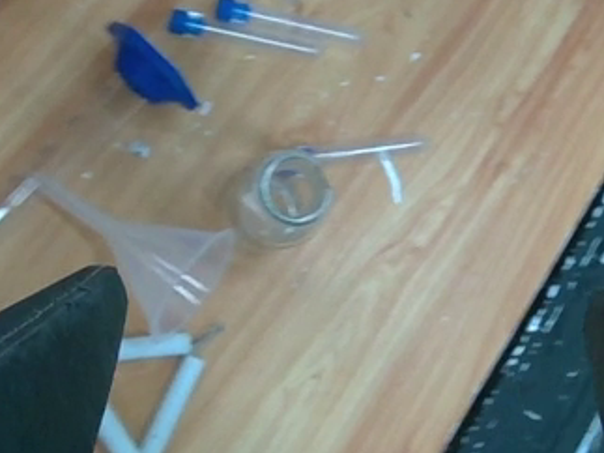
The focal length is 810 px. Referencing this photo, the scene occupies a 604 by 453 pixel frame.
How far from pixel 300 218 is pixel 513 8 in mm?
224

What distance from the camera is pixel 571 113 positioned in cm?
48.3

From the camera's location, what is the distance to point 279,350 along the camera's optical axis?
425 mm

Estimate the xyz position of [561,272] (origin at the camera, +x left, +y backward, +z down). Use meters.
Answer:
(-0.153, -0.468, 0.027)

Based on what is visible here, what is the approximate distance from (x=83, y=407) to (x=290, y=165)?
0.236 m

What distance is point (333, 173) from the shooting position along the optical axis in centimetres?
44.3

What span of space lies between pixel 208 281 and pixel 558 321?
20.4 cm

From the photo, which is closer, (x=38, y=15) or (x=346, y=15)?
(x=38, y=15)

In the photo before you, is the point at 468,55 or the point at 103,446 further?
the point at 468,55

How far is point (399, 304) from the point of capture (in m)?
0.442

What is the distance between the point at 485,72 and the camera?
1.552ft

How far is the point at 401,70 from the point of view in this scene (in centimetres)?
46.0

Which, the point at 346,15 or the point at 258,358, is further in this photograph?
the point at 346,15

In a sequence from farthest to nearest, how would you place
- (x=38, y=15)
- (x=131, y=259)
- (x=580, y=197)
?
(x=580, y=197), (x=38, y=15), (x=131, y=259)

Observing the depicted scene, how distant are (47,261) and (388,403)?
0.190m

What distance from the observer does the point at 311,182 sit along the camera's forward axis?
361 millimetres

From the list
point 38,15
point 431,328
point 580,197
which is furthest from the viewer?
point 580,197

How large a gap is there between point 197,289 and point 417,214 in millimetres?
131

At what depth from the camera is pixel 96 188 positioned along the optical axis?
41.3cm

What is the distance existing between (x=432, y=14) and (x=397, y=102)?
0.198 feet

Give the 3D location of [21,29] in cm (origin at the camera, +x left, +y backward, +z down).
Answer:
(14.2, -41.5, -10.0)

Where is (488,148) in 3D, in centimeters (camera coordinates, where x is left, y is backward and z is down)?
(-11.0, -46.7, -4.6)

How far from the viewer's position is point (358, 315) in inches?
17.18
